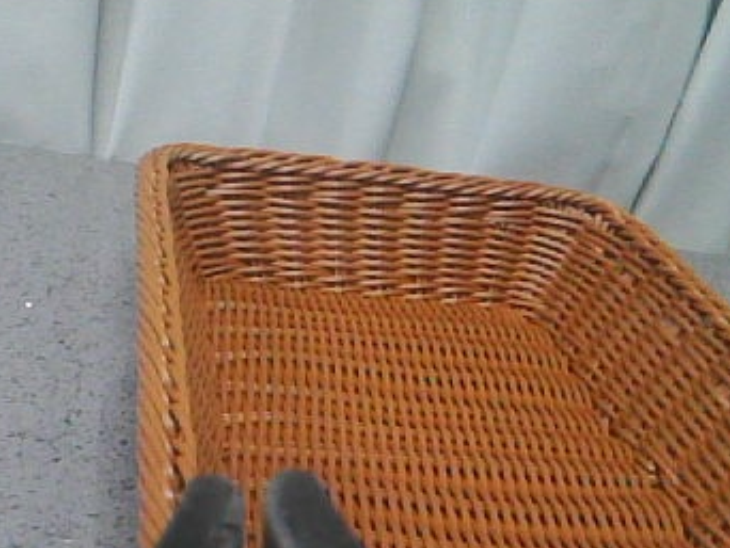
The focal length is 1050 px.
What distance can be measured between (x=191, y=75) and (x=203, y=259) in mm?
168

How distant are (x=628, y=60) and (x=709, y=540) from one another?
32.9cm

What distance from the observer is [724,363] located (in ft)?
1.39

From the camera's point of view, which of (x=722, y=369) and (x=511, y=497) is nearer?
(x=511, y=497)

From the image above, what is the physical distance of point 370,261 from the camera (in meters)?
0.52

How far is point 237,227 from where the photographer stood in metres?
0.49

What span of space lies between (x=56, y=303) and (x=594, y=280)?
25.1 centimetres

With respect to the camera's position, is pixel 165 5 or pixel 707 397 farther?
pixel 165 5

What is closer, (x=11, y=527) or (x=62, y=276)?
(x=11, y=527)

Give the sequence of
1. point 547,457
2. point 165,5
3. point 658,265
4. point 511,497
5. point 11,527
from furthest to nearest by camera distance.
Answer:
1. point 165,5
2. point 658,265
3. point 547,457
4. point 511,497
5. point 11,527

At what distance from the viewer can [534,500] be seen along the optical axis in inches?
15.42

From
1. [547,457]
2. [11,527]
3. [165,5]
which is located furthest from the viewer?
[165,5]

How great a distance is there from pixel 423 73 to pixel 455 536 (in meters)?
0.36

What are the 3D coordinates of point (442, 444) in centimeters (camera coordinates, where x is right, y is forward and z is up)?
(3.0, 41.2, -6.6)

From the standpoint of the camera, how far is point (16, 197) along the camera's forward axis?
1.806 ft

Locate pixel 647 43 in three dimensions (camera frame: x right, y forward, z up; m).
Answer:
(0.160, 0.629, 0.131)

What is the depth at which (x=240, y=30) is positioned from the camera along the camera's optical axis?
603 mm

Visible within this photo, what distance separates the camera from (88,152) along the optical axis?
0.63 meters

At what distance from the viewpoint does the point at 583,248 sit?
1.719 ft

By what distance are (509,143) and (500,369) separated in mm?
218

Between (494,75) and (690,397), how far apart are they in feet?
0.92

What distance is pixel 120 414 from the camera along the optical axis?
395 millimetres

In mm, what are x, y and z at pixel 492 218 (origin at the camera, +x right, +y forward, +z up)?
(61, 526, 27)
